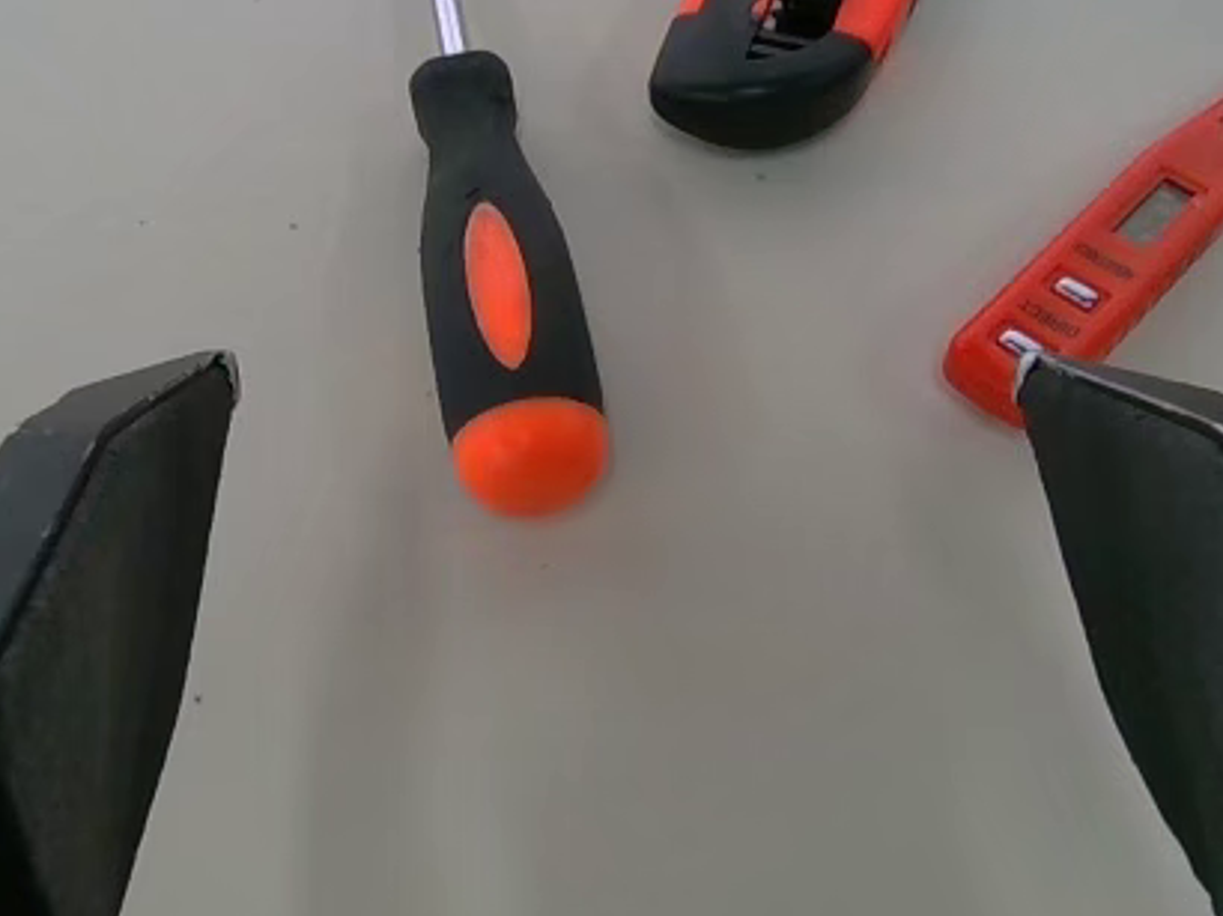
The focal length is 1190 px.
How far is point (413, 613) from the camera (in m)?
0.166
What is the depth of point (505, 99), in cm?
20.1
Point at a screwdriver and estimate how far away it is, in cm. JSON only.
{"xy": [514, 362], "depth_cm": 16.4}
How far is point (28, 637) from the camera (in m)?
0.062
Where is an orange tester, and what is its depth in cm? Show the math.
Position in the image: (1078, 299)
Edges: (1130, 164), (1207, 243)
Size in pixels = sqrt((1207 - 1130)**2 + (243 - 164)**2) = 110 px
Physical size ~ 1.7 cm
Depth = focal length * physical size / size in pixels = 1190 * 1.7 / 110 = 18.4 cm
